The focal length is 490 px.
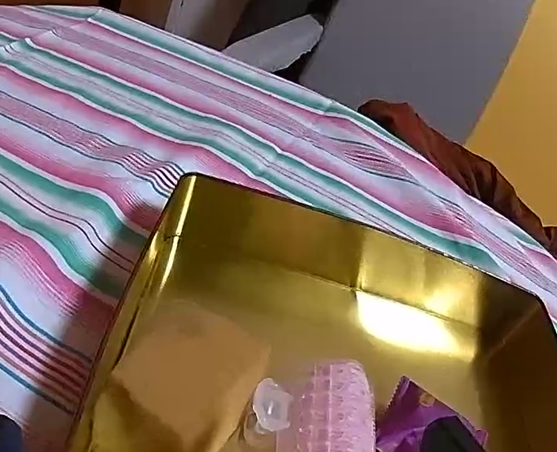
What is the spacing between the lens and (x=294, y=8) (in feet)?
3.491

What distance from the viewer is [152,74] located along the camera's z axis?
492 millimetres

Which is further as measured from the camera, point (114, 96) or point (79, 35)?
point (79, 35)

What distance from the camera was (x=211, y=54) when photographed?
1.913 feet

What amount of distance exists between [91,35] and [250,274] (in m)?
0.406

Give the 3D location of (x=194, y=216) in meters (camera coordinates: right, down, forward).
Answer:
(-0.053, -0.006, 0.304)

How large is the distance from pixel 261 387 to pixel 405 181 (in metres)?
0.309

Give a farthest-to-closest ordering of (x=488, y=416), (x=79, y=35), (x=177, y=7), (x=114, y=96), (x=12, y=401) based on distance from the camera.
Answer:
(x=177, y=7), (x=79, y=35), (x=114, y=96), (x=488, y=416), (x=12, y=401)

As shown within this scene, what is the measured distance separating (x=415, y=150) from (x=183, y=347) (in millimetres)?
453

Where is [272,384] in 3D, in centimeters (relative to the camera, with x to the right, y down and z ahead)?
(-0.2, 7.3, 21.7)

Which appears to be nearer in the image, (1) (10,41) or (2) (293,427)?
(2) (293,427)

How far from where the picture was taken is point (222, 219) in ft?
1.006

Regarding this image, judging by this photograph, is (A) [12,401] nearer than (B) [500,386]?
Yes

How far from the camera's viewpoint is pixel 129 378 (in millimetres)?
163

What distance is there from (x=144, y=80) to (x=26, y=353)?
343mm

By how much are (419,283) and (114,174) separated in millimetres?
231

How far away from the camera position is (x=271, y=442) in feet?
0.665

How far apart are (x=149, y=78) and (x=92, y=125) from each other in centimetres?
12.4

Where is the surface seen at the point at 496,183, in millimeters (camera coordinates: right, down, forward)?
(299, -63, 617)

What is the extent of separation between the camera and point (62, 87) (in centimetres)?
41.8

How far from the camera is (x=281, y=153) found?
44.8 centimetres

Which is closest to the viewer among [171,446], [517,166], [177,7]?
[171,446]

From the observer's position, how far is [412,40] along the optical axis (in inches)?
37.42
